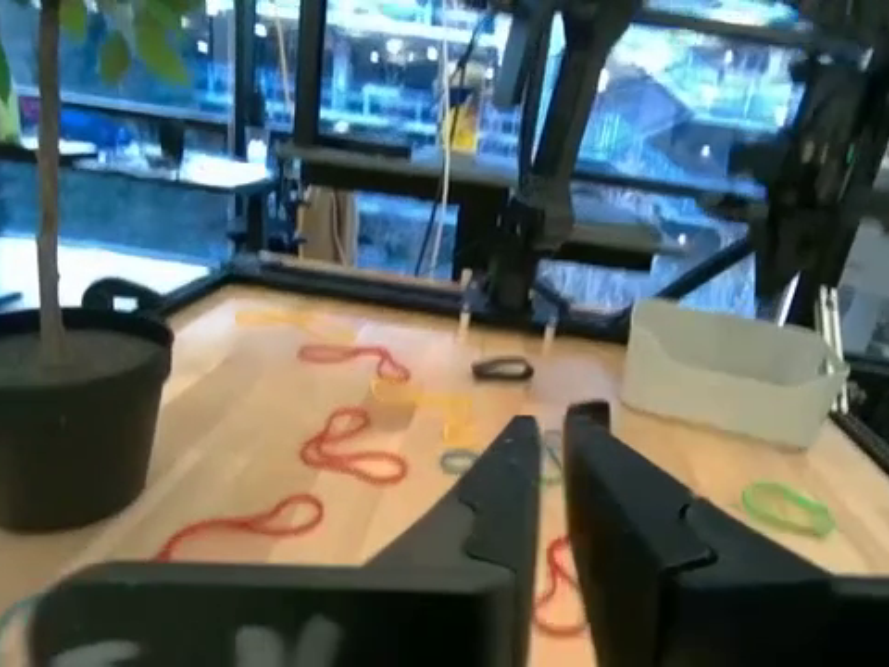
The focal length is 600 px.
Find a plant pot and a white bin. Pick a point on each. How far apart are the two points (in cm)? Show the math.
Plant pot: pixel (47, 427), depth ≈ 29.0 cm
White bin: pixel (762, 401), depth ≈ 53.6 cm
Gap in the image plane ≈ 46.6 cm
Depth gap = 53.6 - 29.0 = 24.6 cm
Distance = sqrt(gap in the image plane^2 + depth gap^2) = sqrt(46.6^2 + 24.6^2) = 52.7 cm
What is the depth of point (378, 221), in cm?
317.0
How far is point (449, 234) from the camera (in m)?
1.123
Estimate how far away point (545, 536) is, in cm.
38.2
